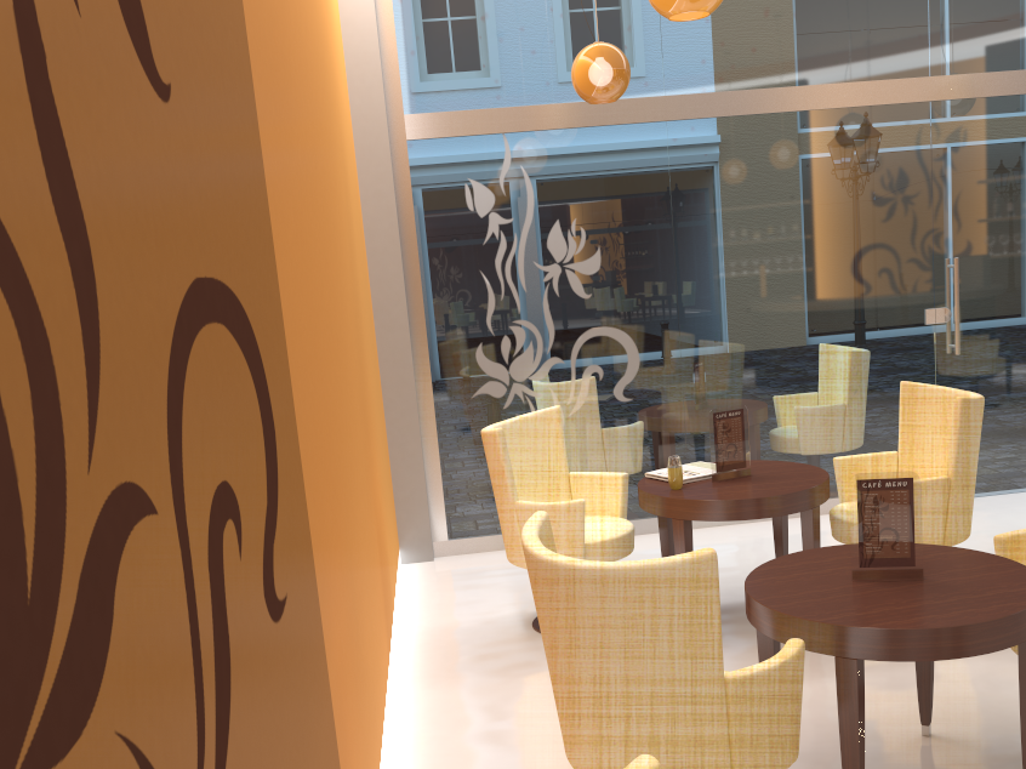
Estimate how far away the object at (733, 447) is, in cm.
494.0
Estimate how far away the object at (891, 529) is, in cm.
327.3
